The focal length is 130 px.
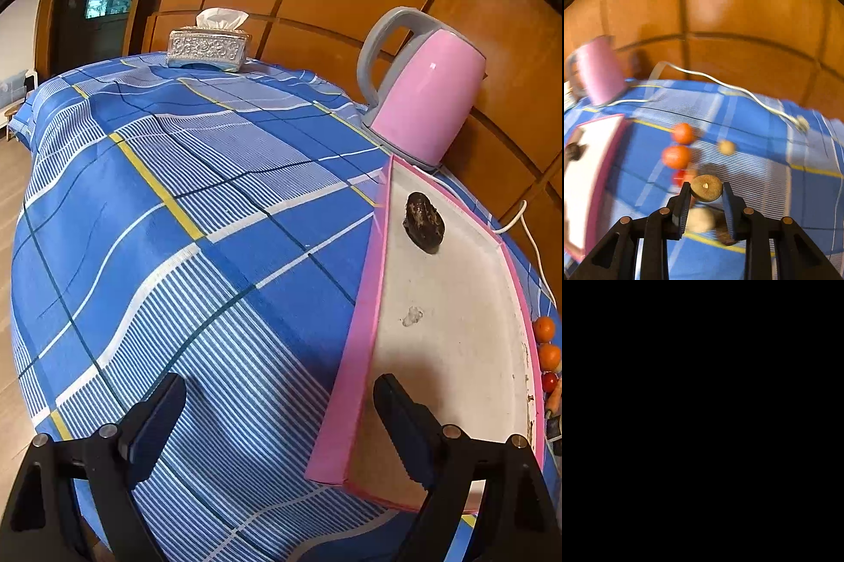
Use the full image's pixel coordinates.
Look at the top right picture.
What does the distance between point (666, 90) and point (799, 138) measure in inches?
13.99

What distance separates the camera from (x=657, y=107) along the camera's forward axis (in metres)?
0.303

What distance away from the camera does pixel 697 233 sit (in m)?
0.136

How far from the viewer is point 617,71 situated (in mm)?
314

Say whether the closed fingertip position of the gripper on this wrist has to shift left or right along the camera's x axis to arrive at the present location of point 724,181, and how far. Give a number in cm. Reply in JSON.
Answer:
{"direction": "right", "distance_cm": 2.7}

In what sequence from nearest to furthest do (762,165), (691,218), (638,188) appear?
1. (691,218)
2. (638,188)
3. (762,165)

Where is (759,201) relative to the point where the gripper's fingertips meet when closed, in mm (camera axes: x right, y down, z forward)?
(76, 40, 36)

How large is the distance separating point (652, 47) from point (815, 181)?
57.4 cm

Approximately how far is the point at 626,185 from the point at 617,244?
15.9 cm

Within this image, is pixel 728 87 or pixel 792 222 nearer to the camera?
pixel 792 222

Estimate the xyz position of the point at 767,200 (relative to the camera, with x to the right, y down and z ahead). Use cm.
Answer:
(9.2, 8.6, 16.2)

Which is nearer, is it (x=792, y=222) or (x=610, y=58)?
(x=792, y=222)

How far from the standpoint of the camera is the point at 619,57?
15.39 inches

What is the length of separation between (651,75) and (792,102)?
0.495 m

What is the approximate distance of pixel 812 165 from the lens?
183mm

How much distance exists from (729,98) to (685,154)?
196 millimetres

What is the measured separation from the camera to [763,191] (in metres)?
0.172

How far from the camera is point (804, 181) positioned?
0.174m

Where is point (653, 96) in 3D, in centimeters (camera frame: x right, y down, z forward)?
(-14.1, -12.5, 34.2)

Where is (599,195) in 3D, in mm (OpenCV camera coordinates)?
(-165, 82, 145)

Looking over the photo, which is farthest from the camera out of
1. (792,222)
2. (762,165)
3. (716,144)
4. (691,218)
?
(716,144)

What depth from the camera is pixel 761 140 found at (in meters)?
0.236

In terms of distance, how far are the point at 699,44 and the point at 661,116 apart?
242 millimetres

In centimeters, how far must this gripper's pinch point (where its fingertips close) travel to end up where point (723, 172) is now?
7.4

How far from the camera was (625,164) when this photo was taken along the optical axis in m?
0.202

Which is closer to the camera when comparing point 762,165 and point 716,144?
point 762,165

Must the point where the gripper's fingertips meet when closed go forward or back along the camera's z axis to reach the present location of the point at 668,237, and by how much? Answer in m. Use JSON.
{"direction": "back", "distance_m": 0.065}
